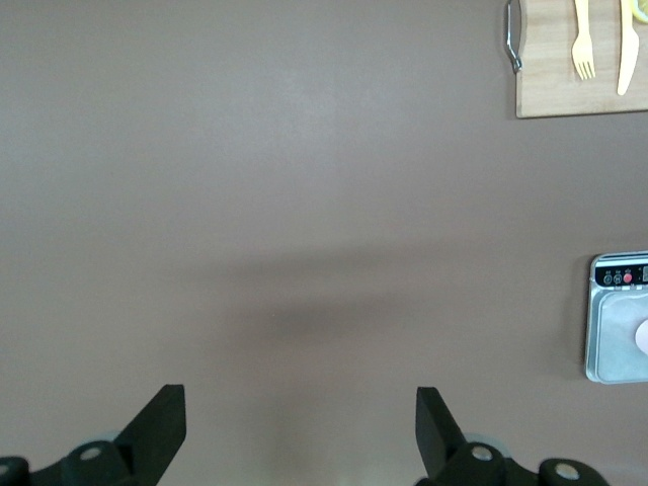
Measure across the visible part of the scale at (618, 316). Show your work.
Actual span: about 19.6 cm
Edges: (616, 253), (616, 383)
Apparent span = 383 - 253 = 130 px
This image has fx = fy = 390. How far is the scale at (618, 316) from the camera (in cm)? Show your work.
Depth = focal length * actual span / apparent span = 390 * 19.6 / 130 = 58.8 cm
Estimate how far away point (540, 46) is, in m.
0.517
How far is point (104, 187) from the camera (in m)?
0.546
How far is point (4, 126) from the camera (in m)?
0.527
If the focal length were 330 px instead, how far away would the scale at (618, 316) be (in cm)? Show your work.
Depth = focal length * actual span / apparent span = 330 * 19.6 / 130 = 49.8 cm
